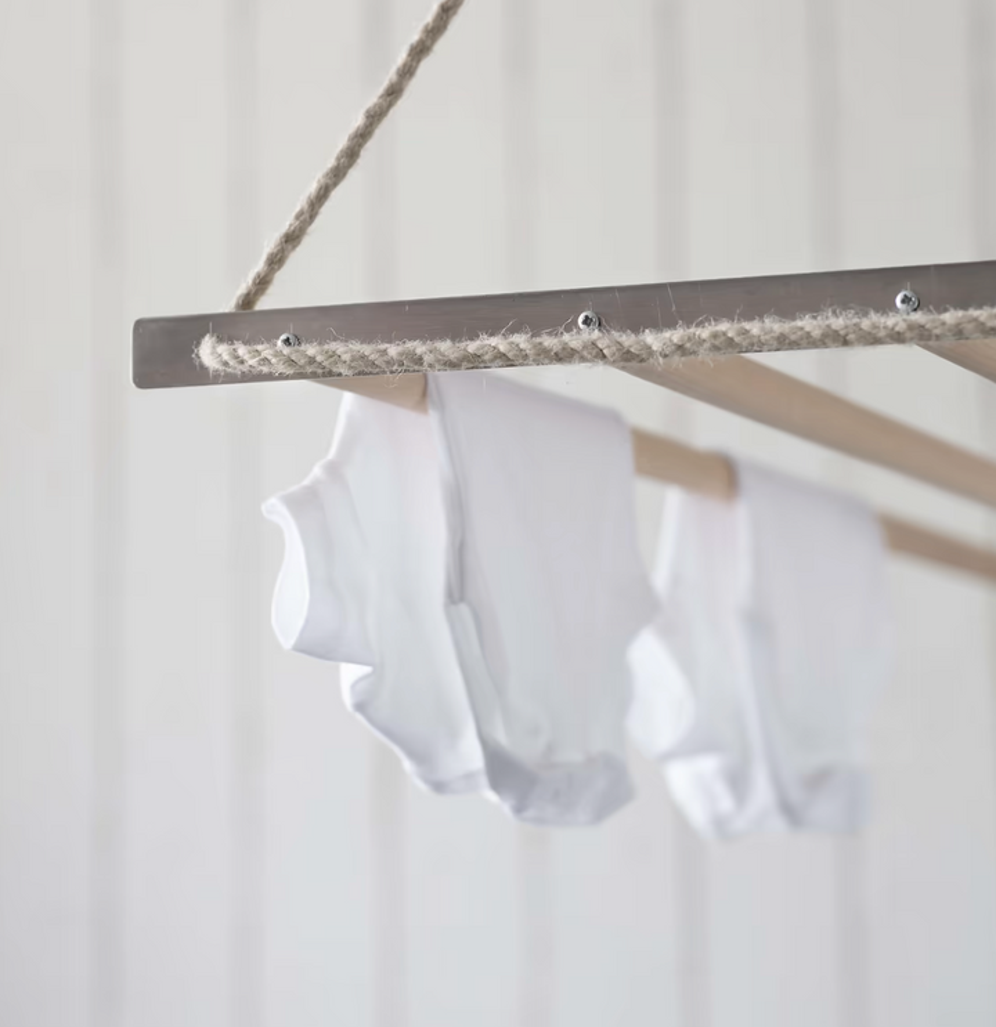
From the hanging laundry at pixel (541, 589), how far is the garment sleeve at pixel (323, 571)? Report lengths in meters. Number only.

0.108

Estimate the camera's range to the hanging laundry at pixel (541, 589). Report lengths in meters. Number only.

0.781

